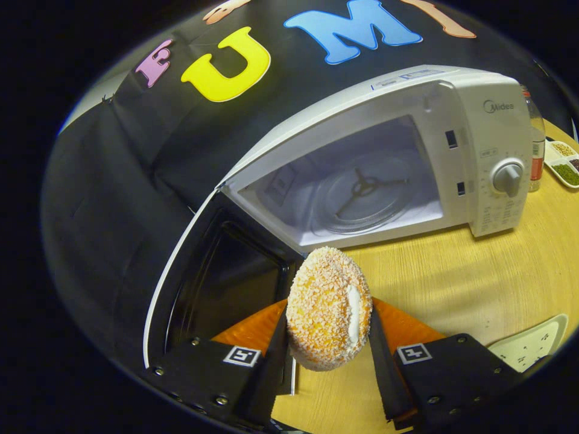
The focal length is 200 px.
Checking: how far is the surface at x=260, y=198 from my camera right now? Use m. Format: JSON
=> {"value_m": 0.321}
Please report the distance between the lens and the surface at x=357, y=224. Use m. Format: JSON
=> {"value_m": 0.299}
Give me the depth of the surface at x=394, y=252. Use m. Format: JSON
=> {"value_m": 0.264}
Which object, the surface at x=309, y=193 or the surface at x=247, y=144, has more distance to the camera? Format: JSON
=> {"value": "surface at x=247, y=144"}
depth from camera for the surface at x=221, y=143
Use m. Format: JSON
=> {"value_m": 0.604}
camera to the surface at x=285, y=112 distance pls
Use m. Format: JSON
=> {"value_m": 0.488}
